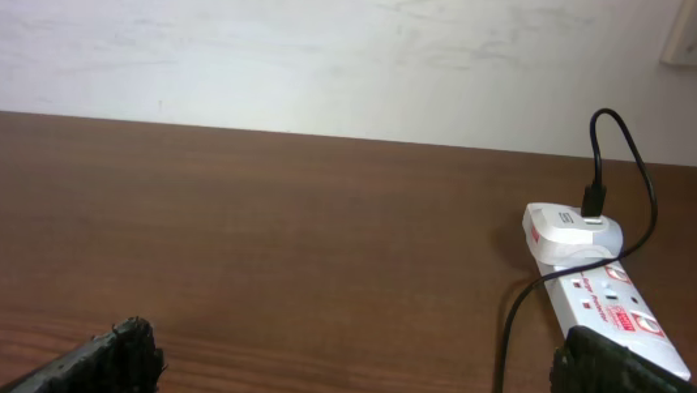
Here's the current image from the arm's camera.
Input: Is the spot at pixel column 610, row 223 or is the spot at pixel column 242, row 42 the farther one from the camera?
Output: The spot at pixel column 242, row 42.
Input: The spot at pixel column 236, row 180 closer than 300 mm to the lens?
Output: Nope.
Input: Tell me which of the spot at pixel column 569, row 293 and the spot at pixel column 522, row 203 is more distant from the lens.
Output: The spot at pixel column 522, row 203.
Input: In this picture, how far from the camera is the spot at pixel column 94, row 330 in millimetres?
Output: 309 mm.
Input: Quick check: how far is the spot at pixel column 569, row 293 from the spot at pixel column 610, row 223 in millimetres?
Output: 75 mm.
